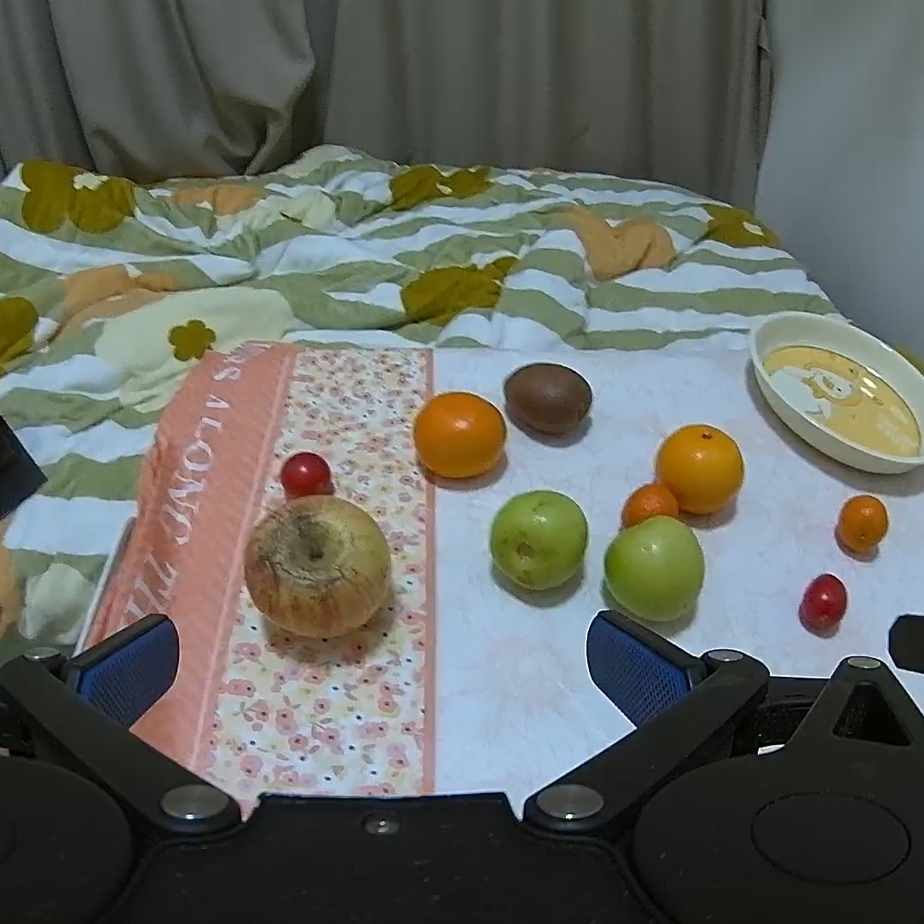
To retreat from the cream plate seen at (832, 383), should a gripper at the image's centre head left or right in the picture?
left
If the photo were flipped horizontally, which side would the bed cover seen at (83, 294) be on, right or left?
right
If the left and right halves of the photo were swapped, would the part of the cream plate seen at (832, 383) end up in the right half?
no
